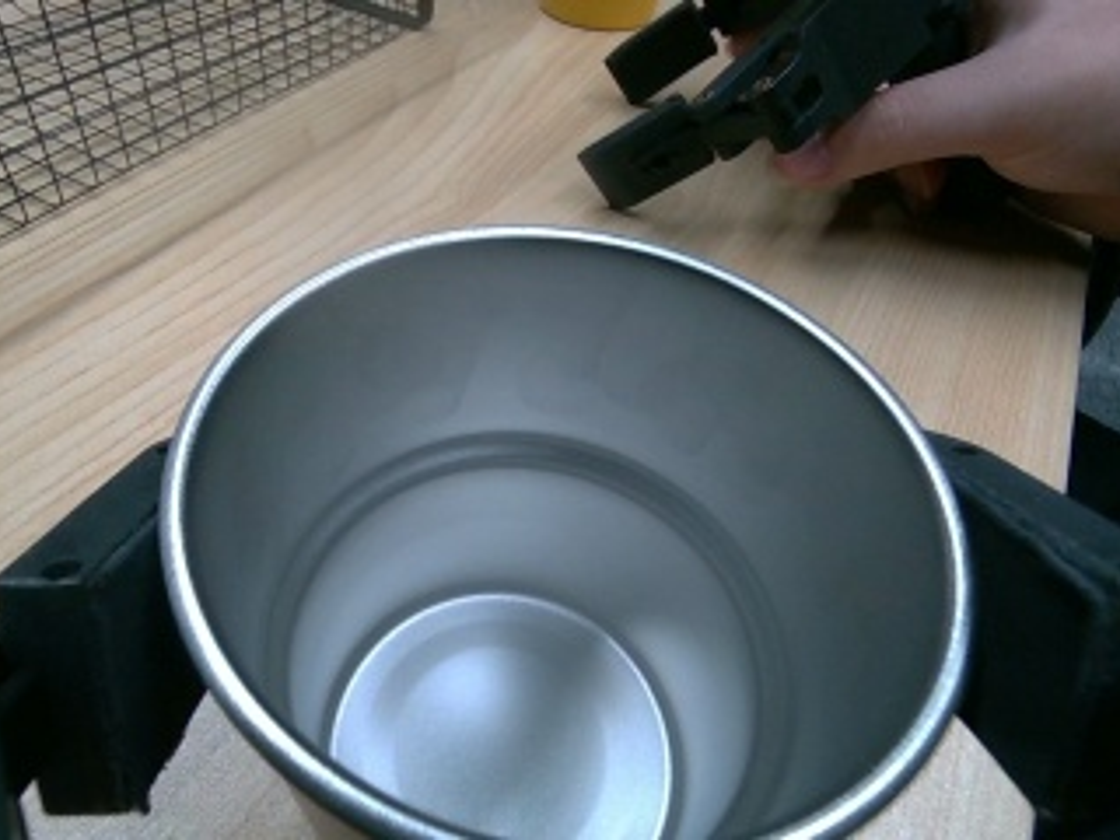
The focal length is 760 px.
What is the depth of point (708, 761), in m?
0.108
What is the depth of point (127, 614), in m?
0.068
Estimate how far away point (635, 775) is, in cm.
12.0
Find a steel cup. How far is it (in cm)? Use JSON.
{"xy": [561, 540], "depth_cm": 12.9}
